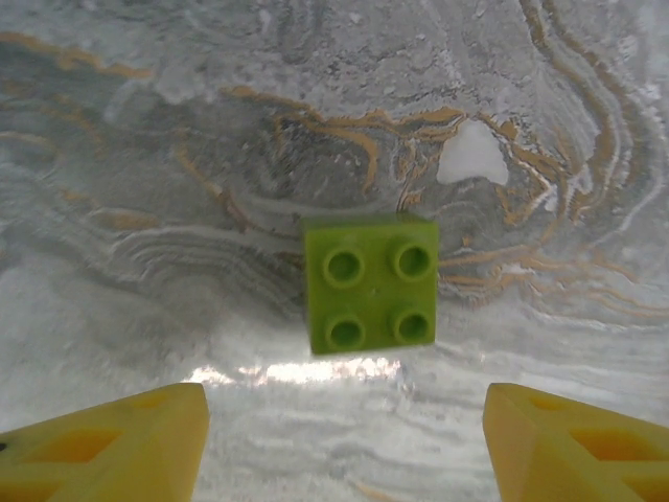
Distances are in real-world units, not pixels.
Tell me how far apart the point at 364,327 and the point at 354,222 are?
2.6cm

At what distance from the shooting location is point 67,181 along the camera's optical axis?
0.099 metres

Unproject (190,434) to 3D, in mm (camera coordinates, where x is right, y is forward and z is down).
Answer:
(-31, 85, 38)

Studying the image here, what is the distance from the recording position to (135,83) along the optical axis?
0.317 ft

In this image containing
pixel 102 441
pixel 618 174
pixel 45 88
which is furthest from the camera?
pixel 618 174

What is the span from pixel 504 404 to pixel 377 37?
3.56 inches

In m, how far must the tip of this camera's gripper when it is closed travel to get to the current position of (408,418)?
0.047

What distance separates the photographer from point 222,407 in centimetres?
11.9

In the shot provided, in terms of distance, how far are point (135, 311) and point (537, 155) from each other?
120 mm

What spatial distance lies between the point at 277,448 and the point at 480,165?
0.339ft

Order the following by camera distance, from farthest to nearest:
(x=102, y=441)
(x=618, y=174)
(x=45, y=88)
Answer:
(x=618, y=174) > (x=45, y=88) > (x=102, y=441)

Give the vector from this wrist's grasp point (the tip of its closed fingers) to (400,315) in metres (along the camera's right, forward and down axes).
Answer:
(0.013, 0.003, -0.020)

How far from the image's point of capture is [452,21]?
10.5cm

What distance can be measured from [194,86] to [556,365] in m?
0.137

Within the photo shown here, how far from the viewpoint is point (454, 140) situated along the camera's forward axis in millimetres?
112

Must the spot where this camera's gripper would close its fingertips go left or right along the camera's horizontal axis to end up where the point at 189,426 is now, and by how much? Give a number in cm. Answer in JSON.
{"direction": "left", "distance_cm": 3.2}

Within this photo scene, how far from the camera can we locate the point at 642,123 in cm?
12.0

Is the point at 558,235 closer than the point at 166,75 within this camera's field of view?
No

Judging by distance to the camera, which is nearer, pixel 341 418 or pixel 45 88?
pixel 45 88

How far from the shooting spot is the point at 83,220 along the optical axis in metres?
0.102

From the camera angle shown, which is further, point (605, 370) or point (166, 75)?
point (605, 370)

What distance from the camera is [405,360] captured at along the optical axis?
12.5cm

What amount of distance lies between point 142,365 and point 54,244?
0.039m

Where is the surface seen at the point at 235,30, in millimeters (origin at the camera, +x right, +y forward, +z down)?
(-25, 97, -53)

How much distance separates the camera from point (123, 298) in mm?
108

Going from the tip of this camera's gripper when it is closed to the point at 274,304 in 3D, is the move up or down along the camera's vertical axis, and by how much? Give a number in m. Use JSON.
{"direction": "up", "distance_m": 0.020}

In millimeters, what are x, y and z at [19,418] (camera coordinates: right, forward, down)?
(-87, 110, 46)
